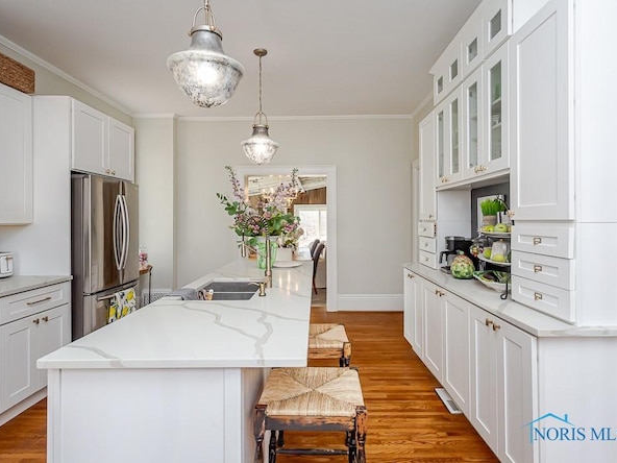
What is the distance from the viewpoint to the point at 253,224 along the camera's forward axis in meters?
2.70

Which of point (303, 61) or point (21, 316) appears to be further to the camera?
point (303, 61)

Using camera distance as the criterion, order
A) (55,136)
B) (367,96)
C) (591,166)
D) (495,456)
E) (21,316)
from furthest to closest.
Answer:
1. (367,96)
2. (55,136)
3. (21,316)
4. (495,456)
5. (591,166)

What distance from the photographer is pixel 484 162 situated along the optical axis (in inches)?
91.3

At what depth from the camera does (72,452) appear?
45.7 inches

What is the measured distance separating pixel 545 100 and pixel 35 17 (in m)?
3.33

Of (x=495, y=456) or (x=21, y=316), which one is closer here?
(x=495, y=456)

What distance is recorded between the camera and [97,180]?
3.20 metres

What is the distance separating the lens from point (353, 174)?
5.42 metres

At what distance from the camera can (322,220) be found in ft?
37.2

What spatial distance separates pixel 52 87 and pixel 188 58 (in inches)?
127

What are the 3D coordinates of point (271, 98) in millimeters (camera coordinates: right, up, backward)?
(-432, 1552, -4580)

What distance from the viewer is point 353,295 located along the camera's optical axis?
544cm

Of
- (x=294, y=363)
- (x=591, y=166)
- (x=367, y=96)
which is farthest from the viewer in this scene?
(x=367, y=96)

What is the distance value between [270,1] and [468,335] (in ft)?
8.01

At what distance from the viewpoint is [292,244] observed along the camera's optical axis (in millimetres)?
3437

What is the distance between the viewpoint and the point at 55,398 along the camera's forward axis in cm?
115

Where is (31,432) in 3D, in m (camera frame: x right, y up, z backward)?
(-1.66, -1.20, -2.34)

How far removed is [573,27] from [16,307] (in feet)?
10.8

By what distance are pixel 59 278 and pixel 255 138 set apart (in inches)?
71.5

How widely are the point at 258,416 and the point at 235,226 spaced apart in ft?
5.78

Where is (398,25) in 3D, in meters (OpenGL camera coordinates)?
(0.68, 1.55, -2.95)

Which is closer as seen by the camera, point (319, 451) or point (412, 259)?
point (319, 451)
